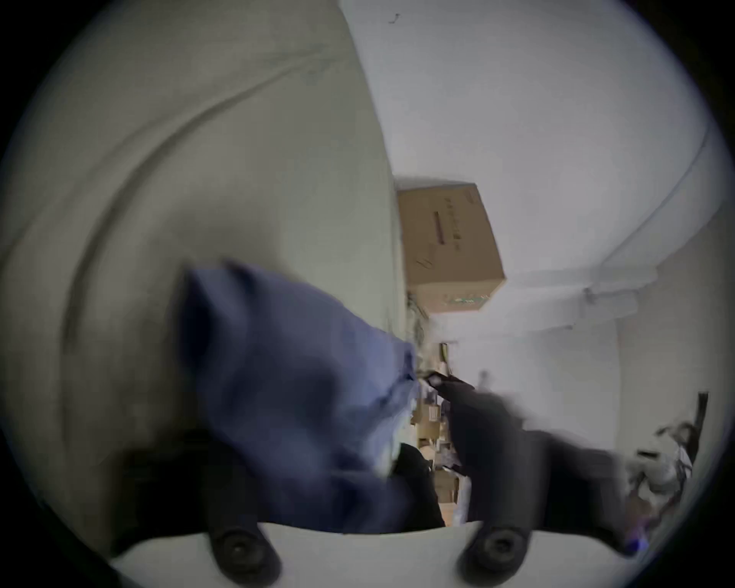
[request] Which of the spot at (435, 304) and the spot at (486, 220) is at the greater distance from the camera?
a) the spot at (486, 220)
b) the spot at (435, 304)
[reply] b)
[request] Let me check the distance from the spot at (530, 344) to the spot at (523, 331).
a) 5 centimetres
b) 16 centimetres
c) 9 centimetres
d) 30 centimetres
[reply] d)
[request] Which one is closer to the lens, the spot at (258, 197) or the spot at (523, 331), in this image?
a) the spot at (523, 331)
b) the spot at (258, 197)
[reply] b)
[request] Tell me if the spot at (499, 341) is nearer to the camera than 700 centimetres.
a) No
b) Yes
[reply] b)
